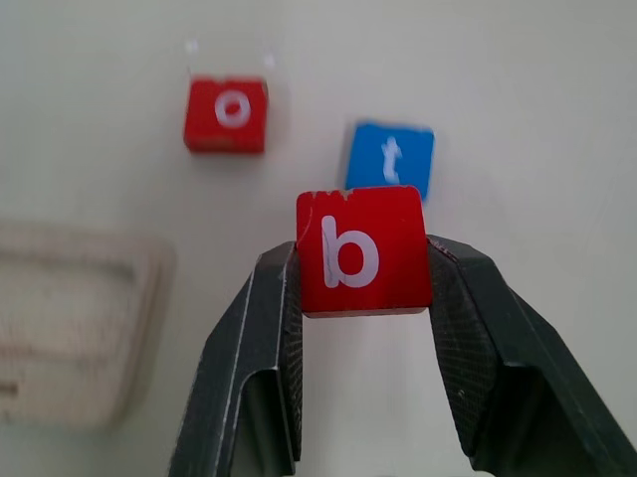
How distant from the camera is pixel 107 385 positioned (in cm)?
12.6

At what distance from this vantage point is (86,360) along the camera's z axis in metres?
0.127

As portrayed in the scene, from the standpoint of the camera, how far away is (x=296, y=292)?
0.091 meters

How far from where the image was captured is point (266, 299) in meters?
0.073

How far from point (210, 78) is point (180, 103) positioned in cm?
1.7

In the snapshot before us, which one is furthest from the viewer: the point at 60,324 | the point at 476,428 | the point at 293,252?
the point at 60,324

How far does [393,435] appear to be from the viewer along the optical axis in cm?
10.5

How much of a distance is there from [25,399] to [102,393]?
0.078ft

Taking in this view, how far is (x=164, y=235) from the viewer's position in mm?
142

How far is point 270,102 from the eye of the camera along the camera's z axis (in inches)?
6.31

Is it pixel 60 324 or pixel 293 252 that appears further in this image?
pixel 60 324

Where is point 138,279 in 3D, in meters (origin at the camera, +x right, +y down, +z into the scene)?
(-0.061, 0.015, 0.137)

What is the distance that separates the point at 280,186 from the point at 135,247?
0.187ft

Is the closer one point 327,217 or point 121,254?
point 327,217

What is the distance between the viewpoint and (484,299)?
6.8 centimetres

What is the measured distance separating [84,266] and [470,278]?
0.416 feet

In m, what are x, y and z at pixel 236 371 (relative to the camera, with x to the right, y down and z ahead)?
(-0.012, 0.021, 0.061)

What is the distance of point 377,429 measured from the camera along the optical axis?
10.6 cm

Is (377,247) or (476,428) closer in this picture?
(476,428)

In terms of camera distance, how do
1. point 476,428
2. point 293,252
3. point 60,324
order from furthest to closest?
point 60,324, point 293,252, point 476,428

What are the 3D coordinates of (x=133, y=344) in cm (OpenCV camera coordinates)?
(-6.0, 3.6, 13.0)

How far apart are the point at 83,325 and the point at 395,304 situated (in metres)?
0.104
